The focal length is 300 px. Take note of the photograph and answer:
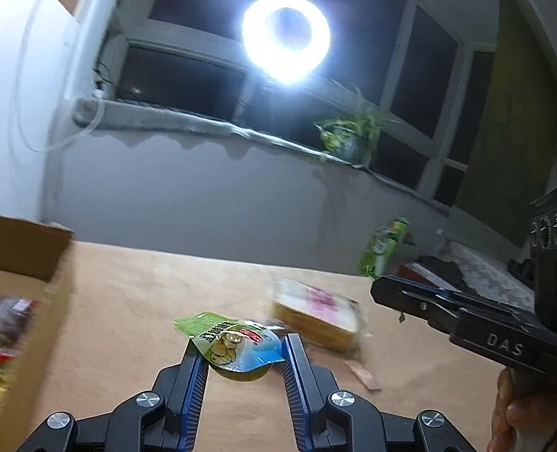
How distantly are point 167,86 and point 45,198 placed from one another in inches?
37.74

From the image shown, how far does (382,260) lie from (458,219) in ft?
1.770

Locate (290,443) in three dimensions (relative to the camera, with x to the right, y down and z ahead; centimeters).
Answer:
(1.4, 16.0, 18.2)

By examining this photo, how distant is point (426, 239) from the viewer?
1282mm

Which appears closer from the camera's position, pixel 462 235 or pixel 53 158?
pixel 53 158

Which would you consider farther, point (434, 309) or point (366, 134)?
point (366, 134)

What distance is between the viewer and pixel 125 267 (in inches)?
13.08

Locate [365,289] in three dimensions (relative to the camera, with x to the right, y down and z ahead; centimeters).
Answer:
(16.0, 11.2, 52.3)

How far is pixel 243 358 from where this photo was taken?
0.327 ft

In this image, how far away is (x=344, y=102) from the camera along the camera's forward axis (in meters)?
1.694

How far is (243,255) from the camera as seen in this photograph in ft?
3.038

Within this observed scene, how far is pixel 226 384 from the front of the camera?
0.223m

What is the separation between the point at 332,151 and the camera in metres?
0.875

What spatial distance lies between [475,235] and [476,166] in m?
0.390

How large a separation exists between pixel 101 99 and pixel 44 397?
2.298 feet

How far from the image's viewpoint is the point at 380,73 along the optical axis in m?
1.731

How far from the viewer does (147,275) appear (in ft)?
1.096

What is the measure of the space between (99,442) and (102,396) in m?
0.149

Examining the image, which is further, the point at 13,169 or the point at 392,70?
the point at 392,70

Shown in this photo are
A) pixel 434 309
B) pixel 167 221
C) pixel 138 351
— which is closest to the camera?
pixel 434 309

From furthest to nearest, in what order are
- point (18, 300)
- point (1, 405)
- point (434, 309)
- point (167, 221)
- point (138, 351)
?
point (167, 221)
point (138, 351)
point (18, 300)
point (434, 309)
point (1, 405)

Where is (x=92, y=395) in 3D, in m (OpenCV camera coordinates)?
(-0.130, 0.118, 0.158)

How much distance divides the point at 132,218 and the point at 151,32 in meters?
1.041
